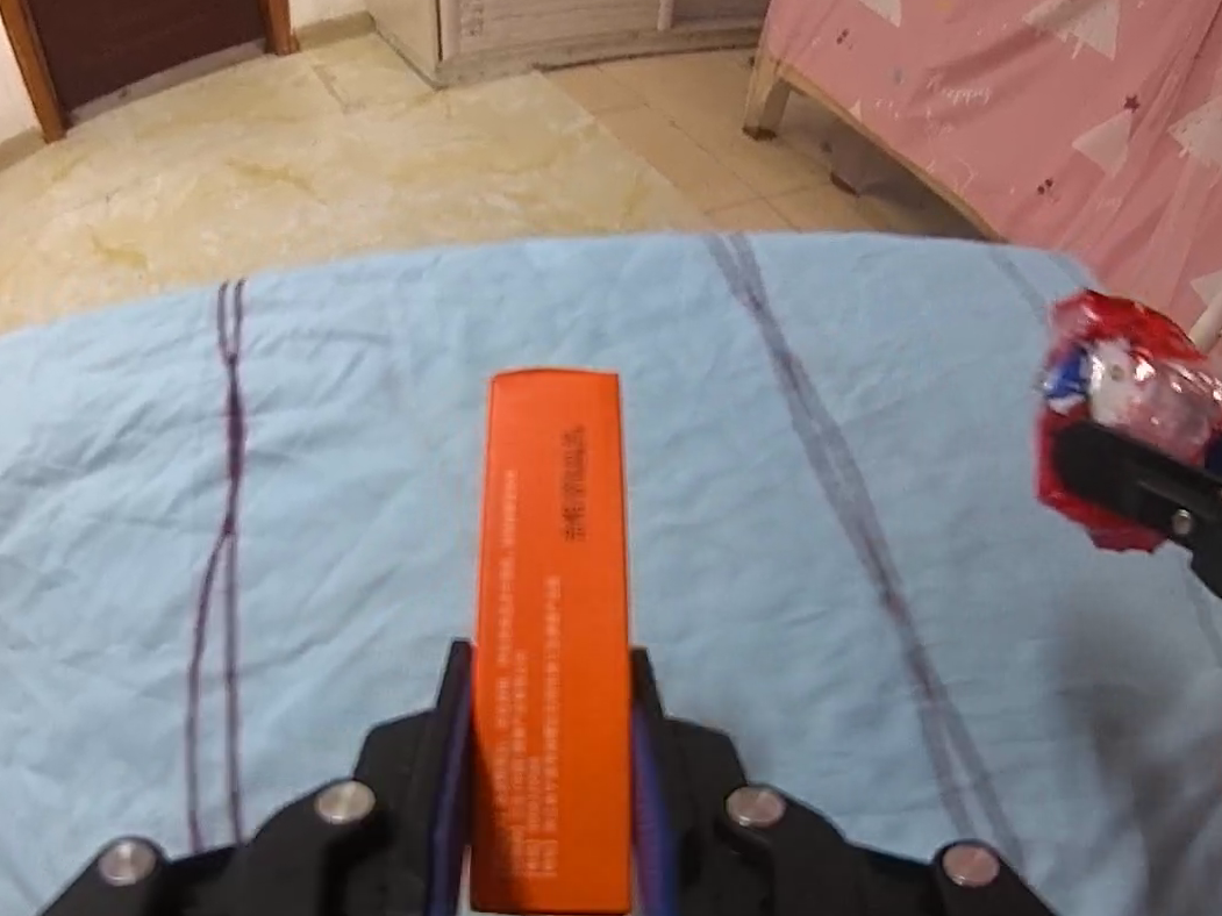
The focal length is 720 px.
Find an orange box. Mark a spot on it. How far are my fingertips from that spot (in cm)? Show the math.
Where the fingertips would meet: at (544, 690), depth ~ 13.1 cm
Orange box: at (556, 584), depth ~ 10.9 cm
Forward = object depth - fingertip depth = 10.9 - 13.1 = -2.2 cm
Right of the fingertips ~ 0.2 cm
Down from the fingertips ~ -2.2 cm
Straight-line distance = sqrt(forward**2 + right**2 + down**2) = sqrt((-2.2)**2 + 0.2**2 + (-2.2)**2) = 3.1 cm
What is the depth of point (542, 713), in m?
0.101
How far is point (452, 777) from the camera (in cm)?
8.6
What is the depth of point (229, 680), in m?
0.184
